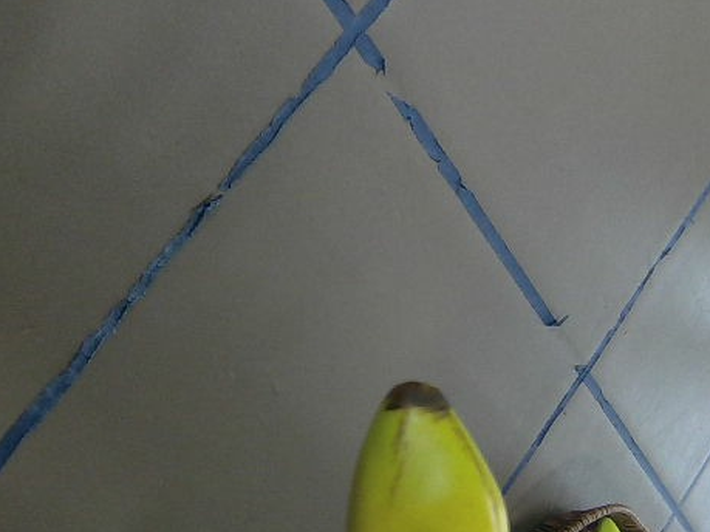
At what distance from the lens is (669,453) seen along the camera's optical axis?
81.3 cm

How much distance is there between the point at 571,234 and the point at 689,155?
0.535 feet

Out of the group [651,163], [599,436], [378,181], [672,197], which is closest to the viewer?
[378,181]

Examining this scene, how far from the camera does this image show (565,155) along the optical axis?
1.649 feet

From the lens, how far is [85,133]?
0.292 m

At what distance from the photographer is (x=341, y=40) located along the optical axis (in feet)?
1.163

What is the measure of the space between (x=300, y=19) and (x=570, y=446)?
1.556 feet

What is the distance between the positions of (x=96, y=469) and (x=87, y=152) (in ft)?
0.502

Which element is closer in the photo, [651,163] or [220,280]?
[220,280]

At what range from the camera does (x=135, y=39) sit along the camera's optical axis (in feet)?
0.960

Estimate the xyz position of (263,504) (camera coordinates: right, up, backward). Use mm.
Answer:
(-54, -141, -425)

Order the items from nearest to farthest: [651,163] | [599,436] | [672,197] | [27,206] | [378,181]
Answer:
[27,206], [378,181], [651,163], [672,197], [599,436]

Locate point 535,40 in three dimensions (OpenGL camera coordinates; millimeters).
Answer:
(112, 140, -445)

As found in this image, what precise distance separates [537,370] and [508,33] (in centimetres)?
27.0

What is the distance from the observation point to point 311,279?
1.286ft

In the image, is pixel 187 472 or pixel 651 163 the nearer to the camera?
pixel 187 472

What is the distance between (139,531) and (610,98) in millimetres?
415

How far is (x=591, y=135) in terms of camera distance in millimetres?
515

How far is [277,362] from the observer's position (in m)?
0.396

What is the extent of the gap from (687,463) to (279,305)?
0.685 meters

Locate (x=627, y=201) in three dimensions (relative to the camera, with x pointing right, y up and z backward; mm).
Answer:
(219, 52, -576)

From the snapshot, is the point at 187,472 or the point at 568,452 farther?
the point at 568,452

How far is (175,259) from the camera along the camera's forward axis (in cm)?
33.6
